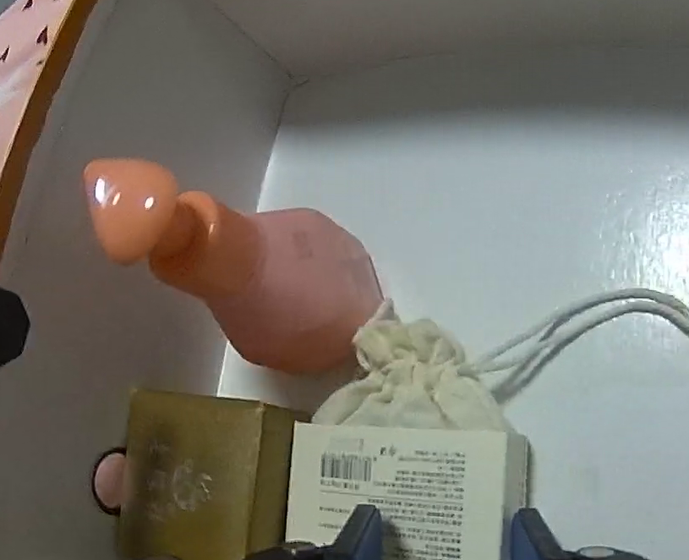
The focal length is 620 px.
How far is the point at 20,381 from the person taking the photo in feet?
0.564

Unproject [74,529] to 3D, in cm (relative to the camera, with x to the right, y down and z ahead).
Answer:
(-9.2, 7.8, 18.5)

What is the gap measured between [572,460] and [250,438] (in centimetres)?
9.6

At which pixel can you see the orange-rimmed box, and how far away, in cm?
[626, 13], 18.5 cm

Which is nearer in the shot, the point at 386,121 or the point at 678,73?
the point at 678,73

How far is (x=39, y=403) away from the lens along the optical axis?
17.8 cm

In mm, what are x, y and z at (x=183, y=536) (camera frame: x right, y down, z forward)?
(-53, 79, 185)

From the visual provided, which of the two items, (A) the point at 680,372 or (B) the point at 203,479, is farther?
(B) the point at 203,479

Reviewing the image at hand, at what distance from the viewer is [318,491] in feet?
0.591

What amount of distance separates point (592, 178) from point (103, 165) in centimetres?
14.9

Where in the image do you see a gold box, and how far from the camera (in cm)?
(195, 470), 18.8 cm

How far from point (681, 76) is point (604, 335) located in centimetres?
9.6

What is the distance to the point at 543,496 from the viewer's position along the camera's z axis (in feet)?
0.568

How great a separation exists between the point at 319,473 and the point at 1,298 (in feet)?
0.340

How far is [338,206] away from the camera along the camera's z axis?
9.53 inches

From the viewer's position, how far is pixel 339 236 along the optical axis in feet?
0.678

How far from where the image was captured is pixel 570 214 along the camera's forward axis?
0.195 meters

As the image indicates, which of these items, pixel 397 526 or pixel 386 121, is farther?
pixel 386 121

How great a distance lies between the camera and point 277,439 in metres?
0.187
